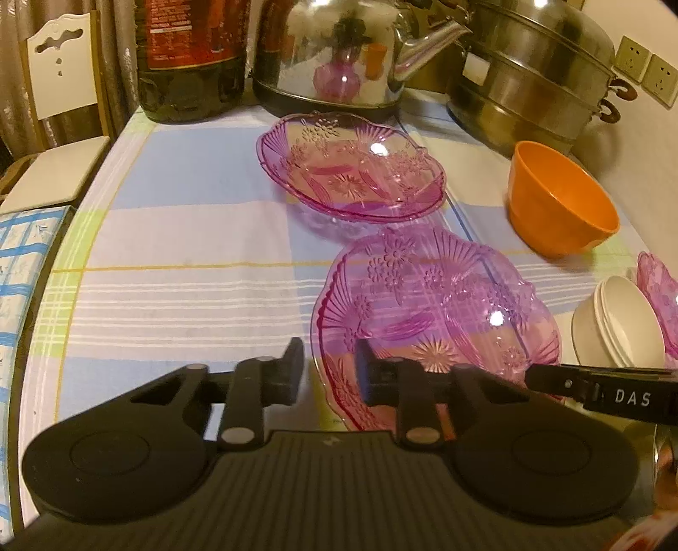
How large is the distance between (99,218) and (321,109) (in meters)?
0.286

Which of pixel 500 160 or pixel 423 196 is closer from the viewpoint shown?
pixel 423 196

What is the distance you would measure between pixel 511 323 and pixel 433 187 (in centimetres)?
14.8

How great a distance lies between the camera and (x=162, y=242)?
0.234 m

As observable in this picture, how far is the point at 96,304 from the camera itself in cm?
18.9

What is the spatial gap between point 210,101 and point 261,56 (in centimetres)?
9.0

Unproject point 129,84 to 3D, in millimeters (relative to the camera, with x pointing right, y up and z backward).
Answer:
(-896, 816, -1014)

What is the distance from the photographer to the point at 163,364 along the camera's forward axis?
0.175 meters

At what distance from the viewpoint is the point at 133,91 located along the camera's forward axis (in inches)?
41.60

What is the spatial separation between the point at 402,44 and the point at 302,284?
1.043 ft

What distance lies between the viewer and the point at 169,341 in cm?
18.6

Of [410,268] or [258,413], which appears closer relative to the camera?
[258,413]

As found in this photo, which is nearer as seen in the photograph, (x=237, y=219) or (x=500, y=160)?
(x=237, y=219)

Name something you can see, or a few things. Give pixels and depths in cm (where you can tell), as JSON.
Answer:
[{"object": "chair", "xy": [59, 85]}, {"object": "steel steamer pot", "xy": [538, 76], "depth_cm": 30.4}, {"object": "steel kettle", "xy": [339, 51], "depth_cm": 31.9}, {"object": "clear pink patterned plate", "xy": [445, 314]}, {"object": "oil bottle", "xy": [191, 59], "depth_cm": 28.6}, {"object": "orange bowl", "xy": [559, 199]}]

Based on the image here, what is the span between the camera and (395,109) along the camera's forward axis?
1.355 ft

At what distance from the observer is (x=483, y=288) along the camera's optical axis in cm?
22.1

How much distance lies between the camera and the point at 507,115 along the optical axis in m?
0.372

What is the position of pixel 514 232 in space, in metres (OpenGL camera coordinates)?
(0.205, 0.039, -0.309)
